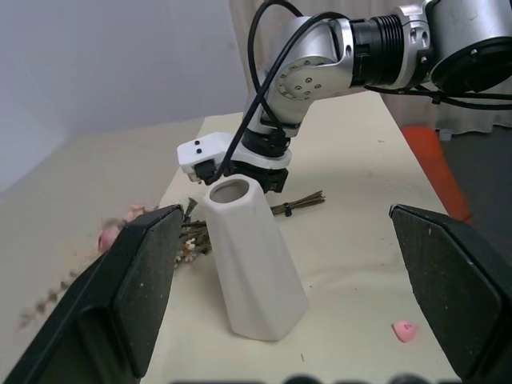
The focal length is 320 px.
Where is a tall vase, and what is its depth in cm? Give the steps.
Pixel: (254, 258)
Opposite edges: (217, 270), (287, 247)
Apparent size = √((287 - 217)² + (270 - 247)²) = 74 px
Physical size ≈ 6.4 cm
Distance = focal length × physical size / apparent size = 320 × 6.4 / 74 = 27.7 cm
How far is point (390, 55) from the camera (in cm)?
26.8
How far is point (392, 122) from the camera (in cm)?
56.7
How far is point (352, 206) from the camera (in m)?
0.405
